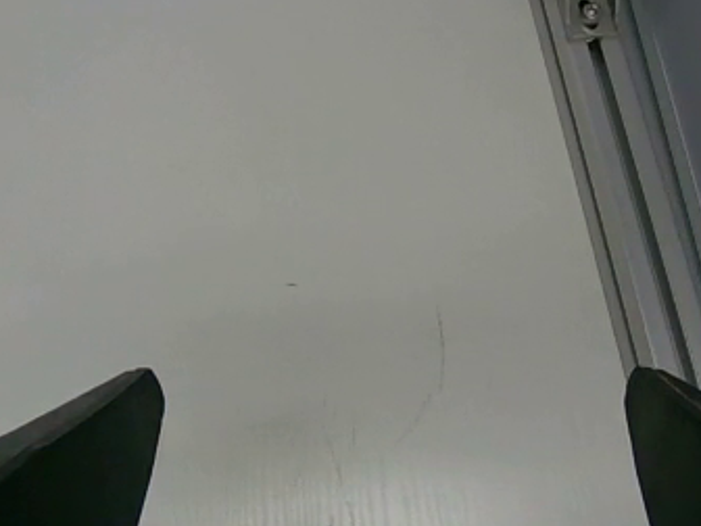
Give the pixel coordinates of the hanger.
I don't see the hanger anywhere in the frame.
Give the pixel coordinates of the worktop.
x=144, y=97
